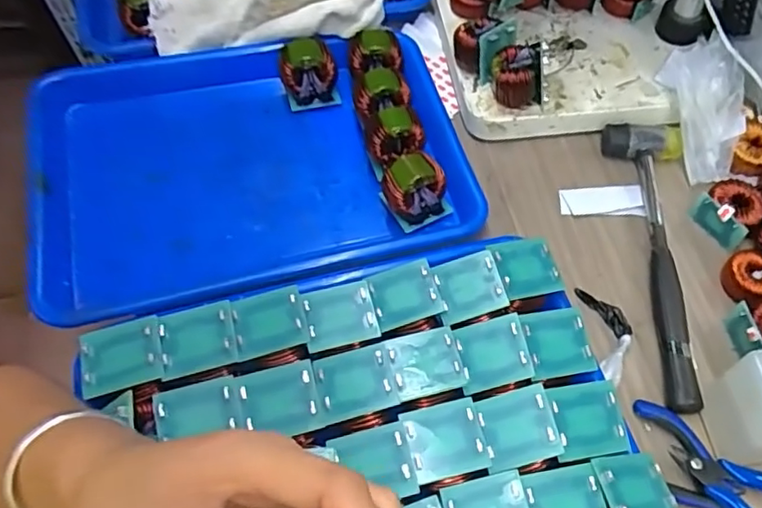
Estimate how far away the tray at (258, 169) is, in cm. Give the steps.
Edge pixels: (26, 209), (457, 132)
Actual size ~ 36.4 cm
Size in the image = sqrt((457 - 26)**2 + (209 - 132)**2) = 438 px
Focal length ~ 590 px
Depth = focal length * actual size / size in the image = 590 * 36.4 / 438 = 49.0 cm
